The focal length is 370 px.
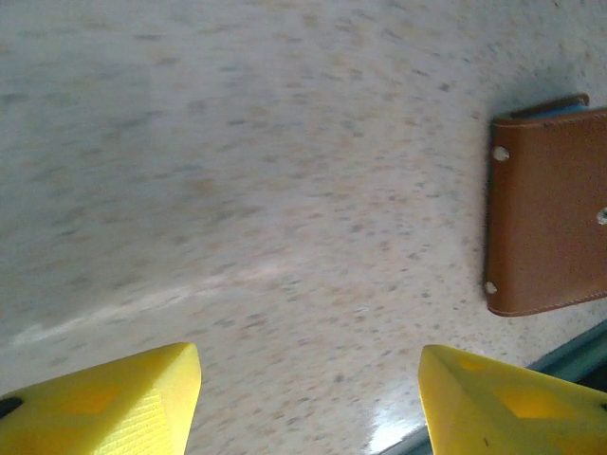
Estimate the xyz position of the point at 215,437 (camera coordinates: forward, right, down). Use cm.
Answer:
(14.7, -3.5, 8.5)

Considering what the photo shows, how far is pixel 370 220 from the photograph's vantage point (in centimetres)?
15.5

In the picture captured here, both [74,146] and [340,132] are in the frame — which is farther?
[340,132]

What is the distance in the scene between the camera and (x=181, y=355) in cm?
8.2

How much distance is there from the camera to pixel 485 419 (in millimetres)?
60

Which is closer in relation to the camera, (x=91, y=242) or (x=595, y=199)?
(x=91, y=242)

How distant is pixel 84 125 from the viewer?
0.324 feet

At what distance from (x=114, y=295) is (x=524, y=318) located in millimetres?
243

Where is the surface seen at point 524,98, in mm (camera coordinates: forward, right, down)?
(181, 109, -64)

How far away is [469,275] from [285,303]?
4.37 inches

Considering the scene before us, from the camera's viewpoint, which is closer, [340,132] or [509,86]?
[340,132]

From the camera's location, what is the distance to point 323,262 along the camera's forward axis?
149mm

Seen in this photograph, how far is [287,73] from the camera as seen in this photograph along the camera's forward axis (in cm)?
12.1

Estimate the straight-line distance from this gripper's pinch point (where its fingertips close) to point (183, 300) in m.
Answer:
0.054

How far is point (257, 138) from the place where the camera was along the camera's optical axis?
4.83 inches

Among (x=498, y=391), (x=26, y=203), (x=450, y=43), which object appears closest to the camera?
(x=498, y=391)

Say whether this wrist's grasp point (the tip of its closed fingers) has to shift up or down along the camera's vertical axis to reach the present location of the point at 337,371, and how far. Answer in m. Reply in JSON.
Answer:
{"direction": "down", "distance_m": 0.032}

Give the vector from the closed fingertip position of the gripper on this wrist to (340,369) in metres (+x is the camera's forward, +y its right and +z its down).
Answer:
(0.078, 0.016, 0.032)

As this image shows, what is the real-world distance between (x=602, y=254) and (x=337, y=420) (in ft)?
0.540

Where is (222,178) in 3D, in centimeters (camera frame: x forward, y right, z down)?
(12.1, -2.6, -1.6)

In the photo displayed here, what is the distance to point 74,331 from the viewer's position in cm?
11.1

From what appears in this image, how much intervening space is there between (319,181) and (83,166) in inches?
3.00

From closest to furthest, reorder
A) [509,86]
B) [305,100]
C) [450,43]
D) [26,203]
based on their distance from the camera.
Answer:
1. [26,203]
2. [305,100]
3. [450,43]
4. [509,86]

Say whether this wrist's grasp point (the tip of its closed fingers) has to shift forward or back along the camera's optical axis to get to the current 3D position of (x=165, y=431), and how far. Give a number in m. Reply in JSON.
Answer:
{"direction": "back", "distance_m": 0.019}

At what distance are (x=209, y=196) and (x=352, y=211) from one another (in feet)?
0.192

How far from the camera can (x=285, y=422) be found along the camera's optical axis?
163mm
